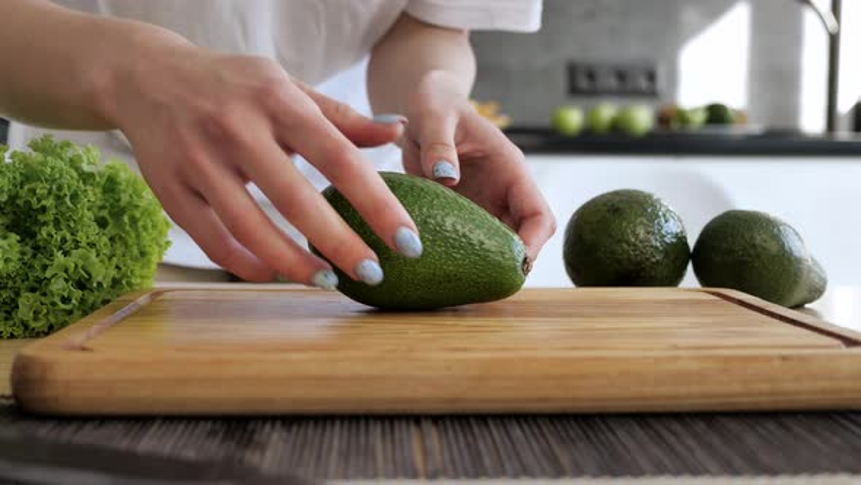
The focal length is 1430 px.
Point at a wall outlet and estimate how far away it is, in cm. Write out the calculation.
Pixel: (613, 78)
Edge pixels: (568, 78), (658, 79)
Size in the image = √((658 − 568)² + (79 − 78)²) = 90 px
Actual size ≈ 22.0 cm
Depth = focal length × actual size / size in the image = 1430 × 22.0 / 90 = 349.6 cm
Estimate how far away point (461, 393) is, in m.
0.944
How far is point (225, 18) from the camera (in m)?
1.721
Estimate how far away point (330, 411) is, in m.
0.947
